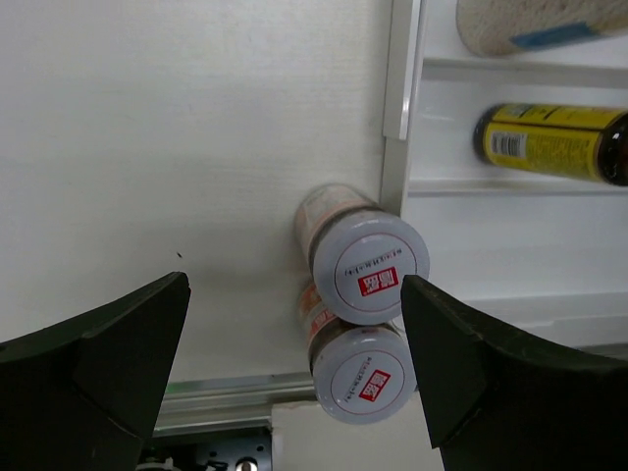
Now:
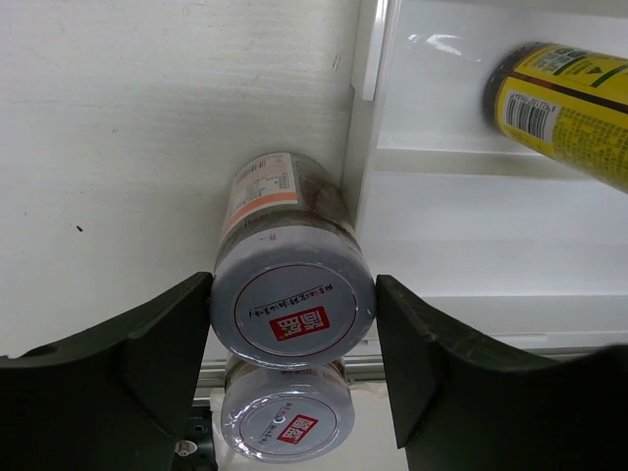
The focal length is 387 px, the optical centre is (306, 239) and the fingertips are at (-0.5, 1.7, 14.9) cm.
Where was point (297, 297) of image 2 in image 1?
[378, 259]
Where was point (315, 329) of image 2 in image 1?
[388, 286]
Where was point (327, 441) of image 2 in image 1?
[396, 398]
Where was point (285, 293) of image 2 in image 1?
[369, 256]
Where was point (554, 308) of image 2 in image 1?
[555, 305]
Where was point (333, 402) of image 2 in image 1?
[401, 357]
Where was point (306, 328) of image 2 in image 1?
[382, 285]
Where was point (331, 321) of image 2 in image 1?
[399, 279]
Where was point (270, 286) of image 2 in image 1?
[359, 251]
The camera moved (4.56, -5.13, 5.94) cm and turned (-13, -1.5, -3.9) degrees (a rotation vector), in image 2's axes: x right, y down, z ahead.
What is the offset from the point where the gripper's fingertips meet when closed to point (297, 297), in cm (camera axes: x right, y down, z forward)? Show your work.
In image 1: (378, 259)
Lens distortion: small
Corrected for the turn = (378, 259) rotated by (13, 1.5, 3.9) degrees = (391, 176)
Parallax in y = 176 - 297 = -121 px
Pixels from centre = 176 - 239 = -63 px
Depth = (focal length × move down - pixels from centre × move ahead) / parallax = (387 × (-5.13) - (-63) × 5.94) / (-121) = (-1985.31 - (-374.22)) / (-121) = -1611.09 / (-121) = 13.3 cm
Right of the camera = (x - centre x) × depth / focal length = (297 - 306) × 13.3 / 387 = -0.3 cm
Down from the camera = (y - centre y) × depth / focal length = (297 - 239) × 13.3 / 387 = 2.0 cm
Offset = (right, down, depth) - fingertips = (-0.3, 2.0, 13.3) - (-0.5, 1.7, 14.9) = (0.2, 0.3, -1.6) cm
Between the fingers? yes
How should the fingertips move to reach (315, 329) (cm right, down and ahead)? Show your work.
In image 1: (388, 286)
Lens distortion: small
Corrected for the turn = (388, 286) rotated by (13, 1.5, 3.9) degrees = (398, 204)
Parallax in y = 204 - 329 = -125 px
Pixels from centre = 204 - 239 = -35 px
Depth = (focal length × move down - pixels from centre × move ahead) / parallax = (387 × (-5.13) - (-35) × 5.94) / (-125) = (-1985.31 - (-207.9)) / (-125) = -1777.41 / (-125) = 14.2 cm
Right of the camera = (x - centre x) × depth / focal length = (315 - 306) × 14.2 / 387 = 0.3 cm
Down from the camera = (y - centre y) × depth / focal length = (329 - 239) × 14.2 / 387 = 3.3 cm
Offset = (right, down, depth) - fingertips = (0.3, 3.3, 14.2) - (-0.5, 1.7, 14.9) = (0.8, 1.6, -0.7) cm
Between the fingers? yes
